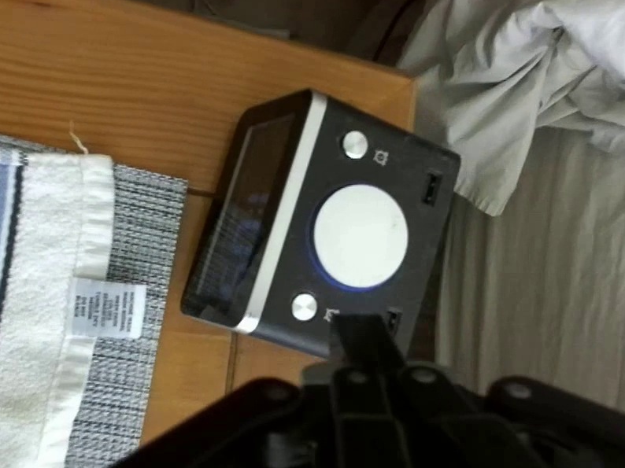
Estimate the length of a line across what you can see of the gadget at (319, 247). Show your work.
Actual size: about 9.2 cm
Opposite edges: (287, 347), (364, 113)
Size in pixels = sqrt((364 - 287)^2 + (347 - 113)^2) = 246 px
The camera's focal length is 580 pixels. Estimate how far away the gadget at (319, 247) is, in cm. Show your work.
Distance = focal length * actual size / size in pixels = 580 * 9.2 / 246 = 21.7 cm
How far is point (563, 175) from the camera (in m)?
0.507
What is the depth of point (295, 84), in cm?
27.8
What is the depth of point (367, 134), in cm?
21.7
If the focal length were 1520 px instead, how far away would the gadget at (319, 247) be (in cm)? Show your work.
Distance = focal length * actual size / size in pixels = 1520 * 9.2 / 246 = 56.8 cm
